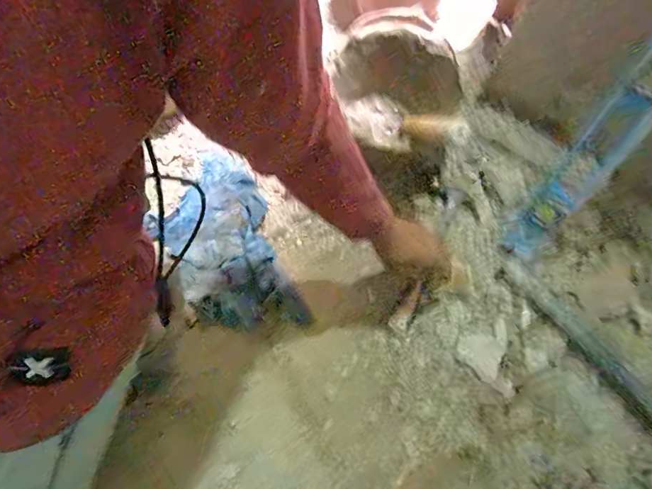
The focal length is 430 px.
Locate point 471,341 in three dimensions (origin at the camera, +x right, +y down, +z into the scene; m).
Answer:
(0.229, 0.154, 0.711)

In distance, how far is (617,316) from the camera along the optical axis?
2.480 ft

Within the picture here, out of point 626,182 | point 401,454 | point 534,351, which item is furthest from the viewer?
point 626,182

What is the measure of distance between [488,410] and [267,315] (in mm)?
366

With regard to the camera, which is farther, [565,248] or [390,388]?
[565,248]

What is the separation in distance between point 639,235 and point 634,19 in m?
0.375

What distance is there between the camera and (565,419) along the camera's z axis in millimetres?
683

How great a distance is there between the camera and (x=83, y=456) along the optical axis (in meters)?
0.443

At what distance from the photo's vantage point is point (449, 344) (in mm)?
707

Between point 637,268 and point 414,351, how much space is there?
0.445 meters

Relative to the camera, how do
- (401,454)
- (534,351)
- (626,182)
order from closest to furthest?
1. (401,454)
2. (534,351)
3. (626,182)

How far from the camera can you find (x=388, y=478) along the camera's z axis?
2.047 ft

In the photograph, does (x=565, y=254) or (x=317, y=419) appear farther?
(x=565, y=254)

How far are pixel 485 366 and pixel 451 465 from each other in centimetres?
15.6

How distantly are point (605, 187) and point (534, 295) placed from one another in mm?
249

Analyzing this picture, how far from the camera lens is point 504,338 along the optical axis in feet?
2.349

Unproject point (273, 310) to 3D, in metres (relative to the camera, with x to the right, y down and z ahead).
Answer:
(-0.088, 0.107, 0.704)

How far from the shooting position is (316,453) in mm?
635

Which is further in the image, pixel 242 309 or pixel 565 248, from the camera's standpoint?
pixel 565 248

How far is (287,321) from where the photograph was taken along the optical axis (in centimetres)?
70.5

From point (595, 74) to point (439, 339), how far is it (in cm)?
47.6

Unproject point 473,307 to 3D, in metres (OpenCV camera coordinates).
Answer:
(0.237, 0.103, 0.730)

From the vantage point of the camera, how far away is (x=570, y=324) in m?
0.719
